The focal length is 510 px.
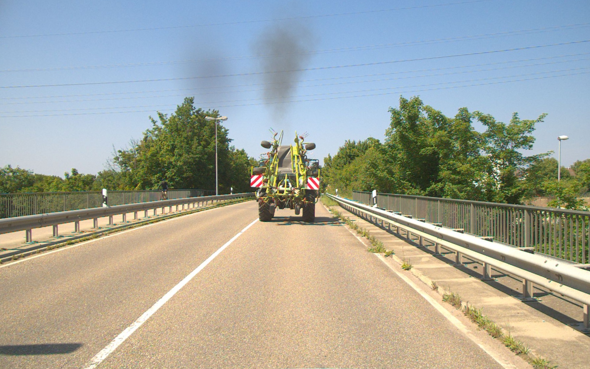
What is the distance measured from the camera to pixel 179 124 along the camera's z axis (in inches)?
2159

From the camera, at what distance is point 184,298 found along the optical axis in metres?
6.93

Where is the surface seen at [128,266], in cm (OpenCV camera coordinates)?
(-316, 148, 962)

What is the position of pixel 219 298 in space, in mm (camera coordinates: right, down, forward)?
(-1045, 1505, 7022)

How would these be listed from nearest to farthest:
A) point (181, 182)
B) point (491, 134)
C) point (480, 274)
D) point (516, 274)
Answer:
1. point (516, 274)
2. point (480, 274)
3. point (491, 134)
4. point (181, 182)

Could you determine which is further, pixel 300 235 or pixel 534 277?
pixel 300 235

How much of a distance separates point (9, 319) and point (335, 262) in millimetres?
5801

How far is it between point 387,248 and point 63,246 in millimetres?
7599

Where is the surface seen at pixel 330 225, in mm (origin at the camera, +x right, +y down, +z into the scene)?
(1345, 1472, 19143)

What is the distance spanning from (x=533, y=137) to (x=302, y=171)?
10748 millimetres

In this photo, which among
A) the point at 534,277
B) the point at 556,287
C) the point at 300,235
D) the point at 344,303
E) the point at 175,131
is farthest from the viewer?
the point at 175,131

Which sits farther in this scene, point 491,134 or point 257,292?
point 491,134

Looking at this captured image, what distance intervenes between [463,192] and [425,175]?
467 centimetres

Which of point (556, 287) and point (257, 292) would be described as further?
point (257, 292)

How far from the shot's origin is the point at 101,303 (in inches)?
264

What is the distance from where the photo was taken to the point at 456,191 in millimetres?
21125

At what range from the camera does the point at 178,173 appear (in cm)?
4745

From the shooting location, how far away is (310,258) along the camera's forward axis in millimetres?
10550

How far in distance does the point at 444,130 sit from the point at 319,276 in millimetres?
16873

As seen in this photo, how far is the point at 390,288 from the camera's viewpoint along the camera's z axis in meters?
7.56

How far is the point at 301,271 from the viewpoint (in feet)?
29.5

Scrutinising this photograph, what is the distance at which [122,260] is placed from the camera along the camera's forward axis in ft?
33.5

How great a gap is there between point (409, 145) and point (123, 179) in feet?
102
